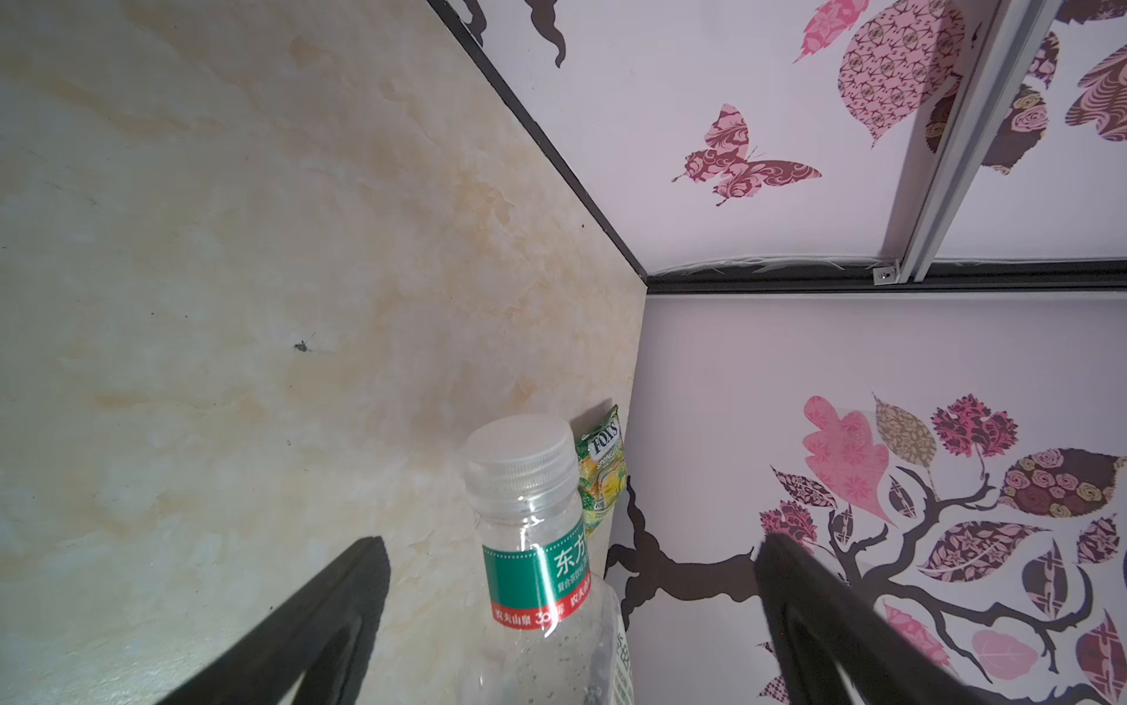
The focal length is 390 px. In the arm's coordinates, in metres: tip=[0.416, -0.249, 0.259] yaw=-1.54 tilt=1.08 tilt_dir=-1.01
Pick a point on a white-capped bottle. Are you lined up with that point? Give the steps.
White-capped bottle: pixel (553, 657)
Going straight down, the gripper lands at: (193, 433)
Offset right in the image ~ 0.029 m
Offset up in the image ~ -0.049 m
Image right, in the arm's axes = (cos(yaw), sin(yaw)) = (cos(-1.54), sin(-1.54)) = (0.031, -1.000)
Image up, in the arm's axes = (-sin(yaw), cos(yaw)) = (1.000, 0.031)
Move = offset right * image right + offset up * image up = 0.029 * (0.031, -1.000) + (-0.049) * (1.000, 0.031) = (-0.048, -0.031) m
New position = tip + move = (0.416, -0.249) + (-0.048, -0.031) = (0.368, -0.280) m
Distance to move = sqrt((-0.048)**2 + (-0.031)**2) = 0.057 m
Lined up (within 0.02 m)? 0.057 >= 0.02, so no
